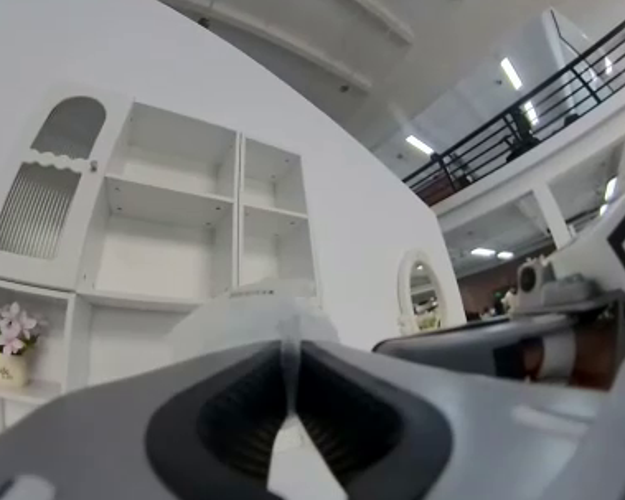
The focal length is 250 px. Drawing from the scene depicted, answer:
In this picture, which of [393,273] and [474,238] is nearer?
[393,273]

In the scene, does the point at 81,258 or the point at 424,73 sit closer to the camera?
the point at 81,258

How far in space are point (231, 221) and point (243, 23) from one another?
15.399 ft

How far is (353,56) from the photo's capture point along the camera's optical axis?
429.8cm

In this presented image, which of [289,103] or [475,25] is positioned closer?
[289,103]

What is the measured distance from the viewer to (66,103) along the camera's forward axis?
18.34 inches

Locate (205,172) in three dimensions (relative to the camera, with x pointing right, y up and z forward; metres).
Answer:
(-0.464, 0.333, 0.977)

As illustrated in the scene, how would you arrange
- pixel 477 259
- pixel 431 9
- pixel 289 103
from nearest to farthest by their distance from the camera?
1. pixel 289 103
2. pixel 431 9
3. pixel 477 259

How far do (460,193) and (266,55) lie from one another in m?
4.398

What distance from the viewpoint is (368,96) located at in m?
5.101

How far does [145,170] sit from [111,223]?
0.257m

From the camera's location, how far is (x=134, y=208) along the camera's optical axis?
2.284ft

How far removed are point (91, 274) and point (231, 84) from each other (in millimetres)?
1343

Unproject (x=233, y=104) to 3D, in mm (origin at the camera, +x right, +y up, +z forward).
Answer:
(-448, 837, 1233)

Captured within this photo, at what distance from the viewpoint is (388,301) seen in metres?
1.452

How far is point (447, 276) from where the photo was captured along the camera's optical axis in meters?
2.062

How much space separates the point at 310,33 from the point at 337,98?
1660 mm

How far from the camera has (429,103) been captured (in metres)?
4.881

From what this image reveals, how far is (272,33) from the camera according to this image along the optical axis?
3539 mm

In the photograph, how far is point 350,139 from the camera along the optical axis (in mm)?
1894

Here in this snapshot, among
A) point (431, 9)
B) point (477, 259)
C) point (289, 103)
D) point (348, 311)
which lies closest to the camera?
point (348, 311)

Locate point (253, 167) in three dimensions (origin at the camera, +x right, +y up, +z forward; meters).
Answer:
(-0.263, 0.368, 1.044)

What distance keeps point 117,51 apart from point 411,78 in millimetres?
5536
